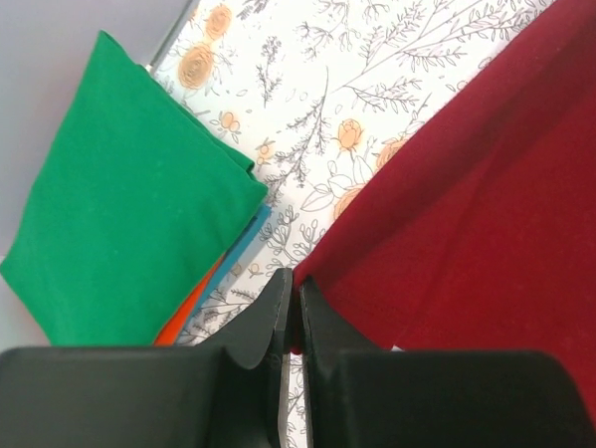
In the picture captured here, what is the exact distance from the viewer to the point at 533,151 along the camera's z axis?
186mm

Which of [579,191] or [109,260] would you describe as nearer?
[579,191]

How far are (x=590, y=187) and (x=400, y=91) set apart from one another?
0.388 feet

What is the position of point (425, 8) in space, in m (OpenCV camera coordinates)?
(0.080, -0.135, 0.244)

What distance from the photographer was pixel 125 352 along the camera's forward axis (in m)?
0.033

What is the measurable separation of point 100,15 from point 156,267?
0.744 ft

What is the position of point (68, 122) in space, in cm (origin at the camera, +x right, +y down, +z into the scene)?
(-19.1, -8.4, 32.3)

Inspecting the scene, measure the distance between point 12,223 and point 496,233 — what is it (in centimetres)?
44.2

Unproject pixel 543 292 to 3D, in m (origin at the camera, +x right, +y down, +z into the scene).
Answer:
(0.122, 0.034, 0.191)

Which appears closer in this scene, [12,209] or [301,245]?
[301,245]

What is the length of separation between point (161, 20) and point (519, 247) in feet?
1.149

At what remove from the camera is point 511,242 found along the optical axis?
193 mm

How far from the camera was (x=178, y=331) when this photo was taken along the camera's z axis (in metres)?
0.289

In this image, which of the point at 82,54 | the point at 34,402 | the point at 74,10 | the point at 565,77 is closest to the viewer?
the point at 34,402

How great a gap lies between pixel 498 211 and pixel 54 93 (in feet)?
1.195

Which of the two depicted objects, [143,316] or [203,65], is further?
[203,65]

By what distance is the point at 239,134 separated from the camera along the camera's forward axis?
0.306 meters

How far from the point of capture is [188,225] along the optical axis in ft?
0.803

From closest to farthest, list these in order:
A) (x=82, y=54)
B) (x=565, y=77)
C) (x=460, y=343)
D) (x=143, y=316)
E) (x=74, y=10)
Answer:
(x=565, y=77) → (x=460, y=343) → (x=143, y=316) → (x=74, y=10) → (x=82, y=54)

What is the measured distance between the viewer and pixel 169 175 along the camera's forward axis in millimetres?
250

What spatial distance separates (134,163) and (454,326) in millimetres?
225

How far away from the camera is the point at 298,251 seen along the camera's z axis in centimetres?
27.2

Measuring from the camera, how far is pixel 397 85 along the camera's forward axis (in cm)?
24.8
